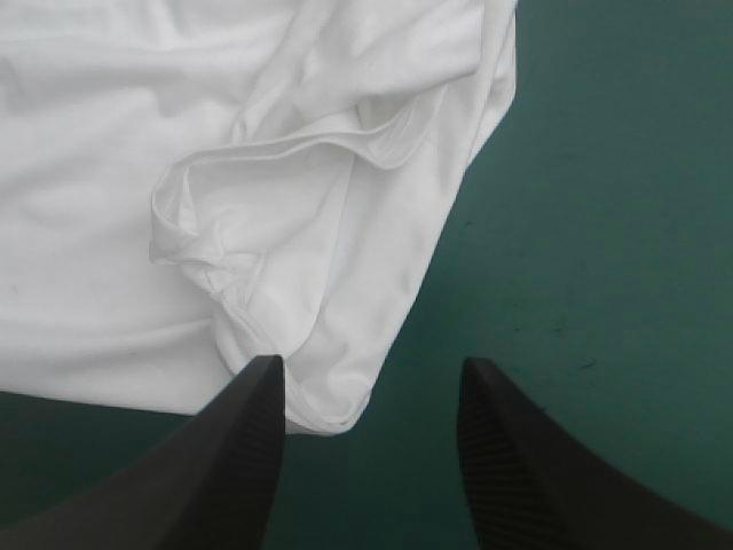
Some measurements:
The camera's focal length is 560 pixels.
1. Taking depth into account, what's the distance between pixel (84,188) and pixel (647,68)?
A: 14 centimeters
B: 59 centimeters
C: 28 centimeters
C
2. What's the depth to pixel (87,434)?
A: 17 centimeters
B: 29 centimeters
B
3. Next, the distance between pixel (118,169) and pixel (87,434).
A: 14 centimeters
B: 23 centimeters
A
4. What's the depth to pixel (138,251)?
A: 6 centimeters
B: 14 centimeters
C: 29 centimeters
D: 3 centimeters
C
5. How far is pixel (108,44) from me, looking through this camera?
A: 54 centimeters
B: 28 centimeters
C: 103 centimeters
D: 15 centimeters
B
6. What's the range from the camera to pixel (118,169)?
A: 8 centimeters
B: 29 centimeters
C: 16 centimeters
B
